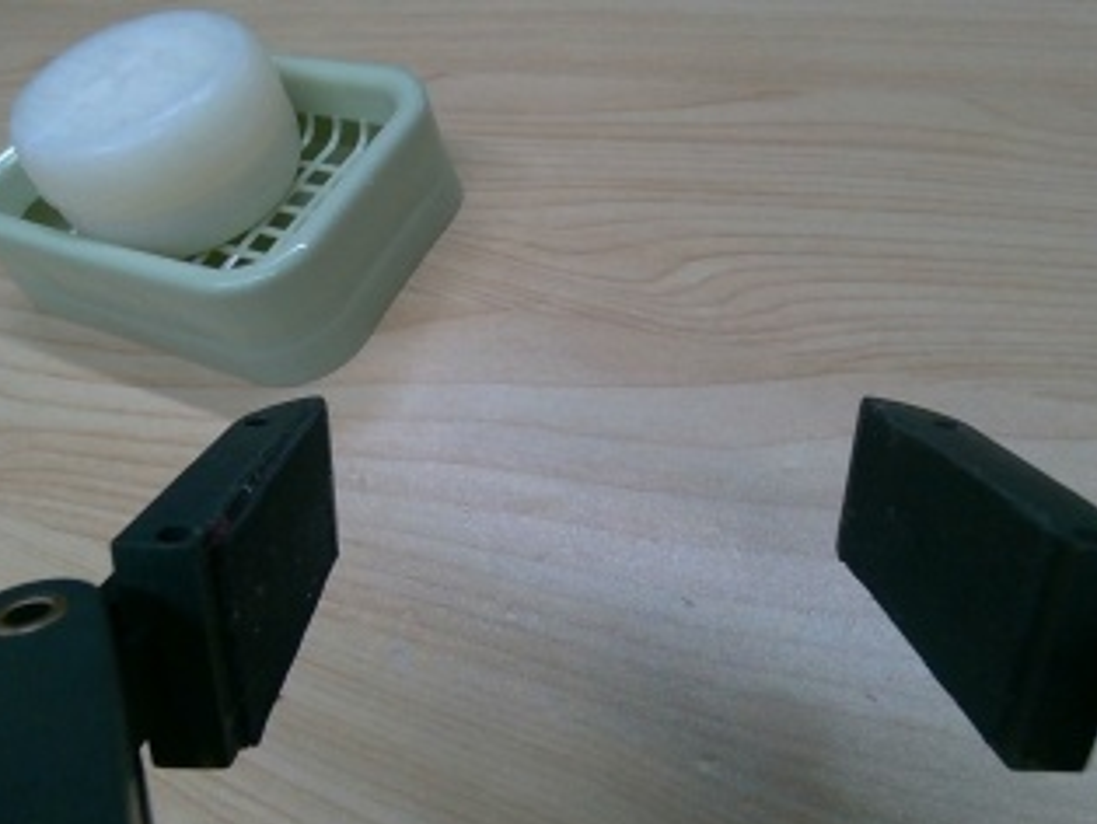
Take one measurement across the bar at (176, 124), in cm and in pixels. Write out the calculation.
Real size ≈ 6.3 cm
Edges: (65, 214), (267, 52)
Size in pixels = √((267 − 65)² + (214 − 52)²) = 259 px
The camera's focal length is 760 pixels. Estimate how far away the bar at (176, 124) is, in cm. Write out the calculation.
Depth = focal length × real size / size in pixels = 760 × 6.3 / 259 = 18.5 cm
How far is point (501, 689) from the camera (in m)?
0.138
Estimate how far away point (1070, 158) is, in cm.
18.4
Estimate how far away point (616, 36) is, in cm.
24.9
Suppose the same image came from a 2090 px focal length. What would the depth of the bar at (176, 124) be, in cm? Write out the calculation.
Depth = focal length × real size / size in pixels = 2090 × 6.3 / 259 = 50.8 cm
